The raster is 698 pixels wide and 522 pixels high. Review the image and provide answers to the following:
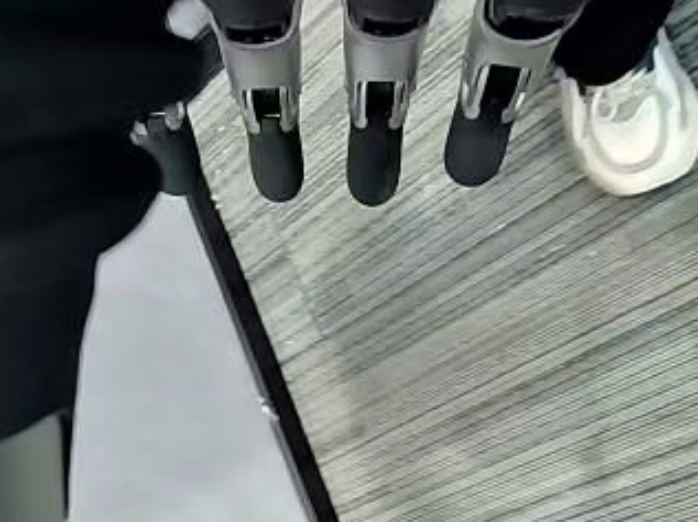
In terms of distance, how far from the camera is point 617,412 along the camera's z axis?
0.59 metres

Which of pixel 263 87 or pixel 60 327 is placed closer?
pixel 60 327

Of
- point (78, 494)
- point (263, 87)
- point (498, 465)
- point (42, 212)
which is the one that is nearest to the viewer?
point (42, 212)

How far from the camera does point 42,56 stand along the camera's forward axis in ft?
0.19

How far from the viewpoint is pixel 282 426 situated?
28.63 inches

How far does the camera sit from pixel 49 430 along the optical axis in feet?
0.25

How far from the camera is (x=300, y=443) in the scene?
28.71 inches

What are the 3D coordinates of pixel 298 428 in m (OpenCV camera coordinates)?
(-0.055, 0.182, 0.740)

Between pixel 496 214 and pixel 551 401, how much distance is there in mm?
181

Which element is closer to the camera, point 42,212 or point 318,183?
point 42,212

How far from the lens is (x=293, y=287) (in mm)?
773

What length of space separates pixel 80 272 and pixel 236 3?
5.7 centimetres

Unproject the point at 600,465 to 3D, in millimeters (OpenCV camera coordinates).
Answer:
(219, 178, 593)

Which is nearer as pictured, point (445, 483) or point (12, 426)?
point (12, 426)

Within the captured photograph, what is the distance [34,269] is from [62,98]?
16 mm

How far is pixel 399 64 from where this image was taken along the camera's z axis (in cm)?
14.8

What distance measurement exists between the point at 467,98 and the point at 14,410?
0.12 meters

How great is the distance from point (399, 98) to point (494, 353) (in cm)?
51.9

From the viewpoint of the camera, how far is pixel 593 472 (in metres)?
0.59

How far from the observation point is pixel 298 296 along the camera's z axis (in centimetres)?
77.0

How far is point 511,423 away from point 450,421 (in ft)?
0.20

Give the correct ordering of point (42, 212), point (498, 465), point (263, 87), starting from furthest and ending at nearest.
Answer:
point (498, 465) > point (263, 87) > point (42, 212)

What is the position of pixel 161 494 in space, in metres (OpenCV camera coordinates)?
(-0.155, 0.191, 0.544)
